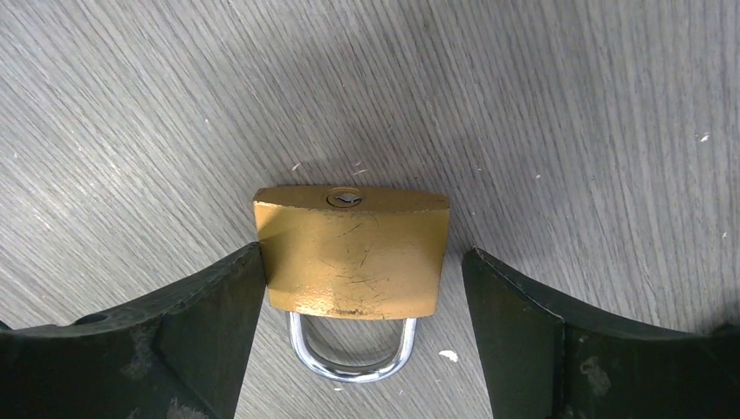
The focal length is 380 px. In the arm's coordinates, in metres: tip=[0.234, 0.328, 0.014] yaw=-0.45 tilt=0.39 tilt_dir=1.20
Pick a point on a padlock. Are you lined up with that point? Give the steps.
Padlock: at (352, 240)
Going straight down, the gripper lands at: (364, 253)
Gap right in the picture ≈ -0.003 m
Gap up in the picture ≈ 0.017 m
Picture right, in the arm's axes = (cos(yaw), sin(yaw)) = (cos(-0.45), sin(-0.45)) = (0.900, -0.435)
Picture up, in the arm's axes = (-sin(yaw), cos(yaw)) = (0.435, 0.900)
Move = gap right · picture right + gap up · picture up = -0.003 · (0.900, -0.435) + 0.017 · (0.435, 0.900) = (0.005, 0.017) m
Goal = tip + move = (0.234, 0.328) + (0.005, 0.017) = (0.239, 0.345) m
Length of the move = √(0.005² + 0.017²) = 0.018 m
Lined up (within 0.02 m)? 0.018 < 0.02, so yes
